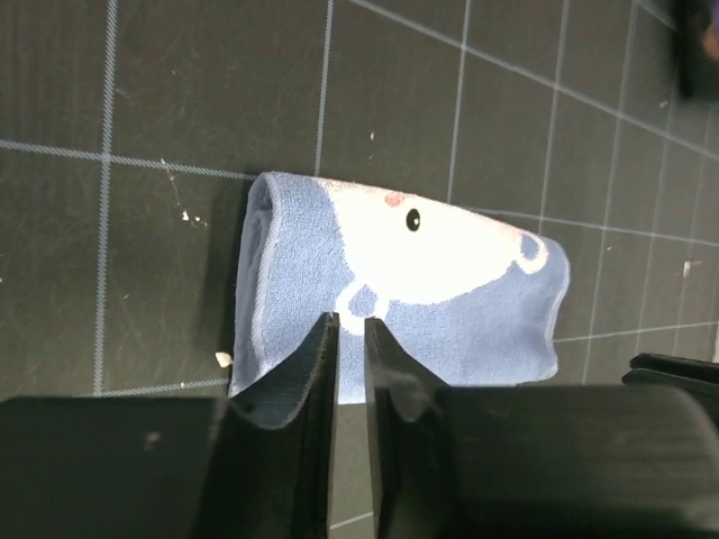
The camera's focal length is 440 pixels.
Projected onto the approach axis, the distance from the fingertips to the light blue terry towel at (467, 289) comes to 0.10 metres.
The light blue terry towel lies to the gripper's right.
